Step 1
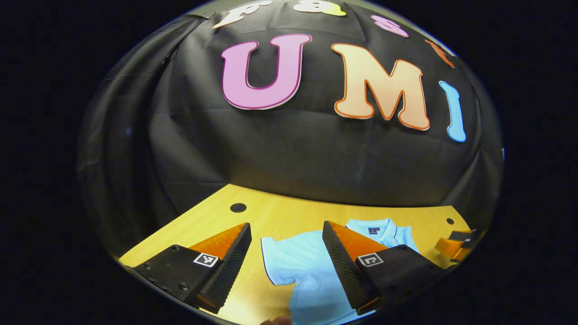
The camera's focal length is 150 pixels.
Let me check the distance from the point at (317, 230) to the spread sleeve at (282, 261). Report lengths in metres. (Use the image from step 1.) about 0.141 m
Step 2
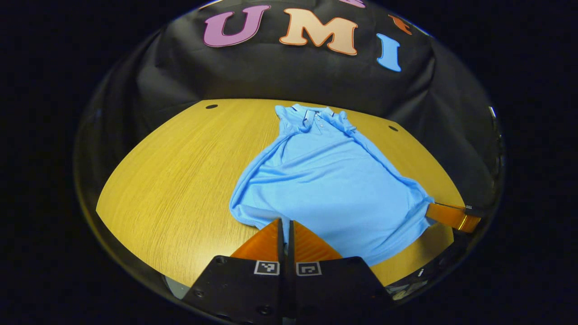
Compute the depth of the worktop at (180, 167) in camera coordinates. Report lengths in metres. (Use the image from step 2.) about 0.239 m
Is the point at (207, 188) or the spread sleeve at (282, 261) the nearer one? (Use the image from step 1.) the spread sleeve at (282, 261)
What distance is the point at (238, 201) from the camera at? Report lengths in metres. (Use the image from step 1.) about 0.456 m
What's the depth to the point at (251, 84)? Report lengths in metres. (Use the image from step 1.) about 0.353 m
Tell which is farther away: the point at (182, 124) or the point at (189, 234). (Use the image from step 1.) the point at (182, 124)
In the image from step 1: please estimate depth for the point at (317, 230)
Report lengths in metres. about 0.343 m
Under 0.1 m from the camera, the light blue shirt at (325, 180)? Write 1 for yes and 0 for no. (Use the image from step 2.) 0
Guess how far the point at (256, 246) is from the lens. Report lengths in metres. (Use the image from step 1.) about 0.284 m
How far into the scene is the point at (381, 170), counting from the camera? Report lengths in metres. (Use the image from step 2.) about 0.281 m
